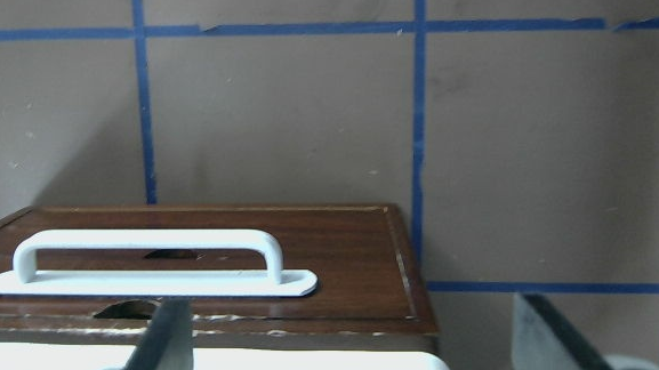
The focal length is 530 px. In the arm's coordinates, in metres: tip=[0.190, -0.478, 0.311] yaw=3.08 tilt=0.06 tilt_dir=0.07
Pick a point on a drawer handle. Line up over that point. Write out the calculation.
Drawer handle: at (24, 280)
Going straight down, the gripper lands at: (347, 141)
Gap right in the image ≈ -0.203 m
Gap up in the image ≈ -0.060 m
Image right, in the arm's axes = (cos(yaw), sin(yaw)) = (cos(3.08), sin(3.08)) = (-0.998, 0.062)
Image up, in the arm's axes = (-sin(yaw), cos(yaw)) = (-0.062, -0.998)
Move = gap right × image right + gap up × image up = -0.203 × (-0.998, 0.062) + (-0.060) × (-0.062, -0.998) = (0.206, 0.047) m
New position = tip + move = (0.190, -0.478) + (0.206, 0.047) = (0.396, -0.431) m
Distance to move = √(0.206² + 0.047²) = 0.211 m
Lined up to begin with (within 0.02 m)? 0.211 ≥ 0.02, so no
